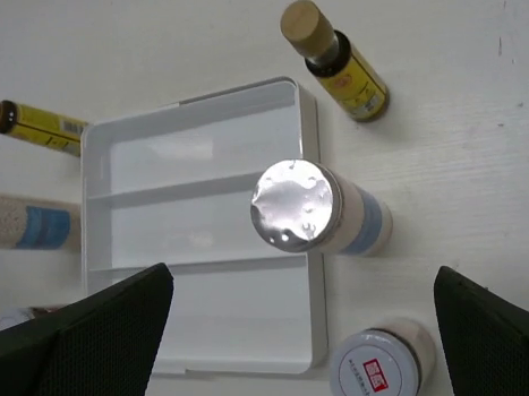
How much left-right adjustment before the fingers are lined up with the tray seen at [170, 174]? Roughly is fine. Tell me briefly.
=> 16 centimetres to the left, roughly.
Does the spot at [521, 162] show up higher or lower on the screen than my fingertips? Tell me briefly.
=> The spot at [521, 162] is higher in the image.
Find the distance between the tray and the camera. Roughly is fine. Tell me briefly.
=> Roughly 49 centimetres.
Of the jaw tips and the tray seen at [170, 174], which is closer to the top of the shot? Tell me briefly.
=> The tray seen at [170, 174] is closer to the top edge than the jaw tips.
